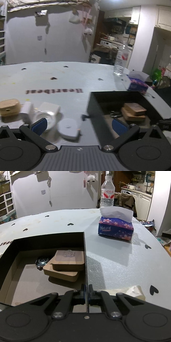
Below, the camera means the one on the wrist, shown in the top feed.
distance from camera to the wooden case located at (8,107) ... 19.4 cm
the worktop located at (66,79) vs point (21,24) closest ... the worktop located at (66,79)
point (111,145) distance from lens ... 6.0 cm
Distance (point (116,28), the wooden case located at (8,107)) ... 353.8 cm
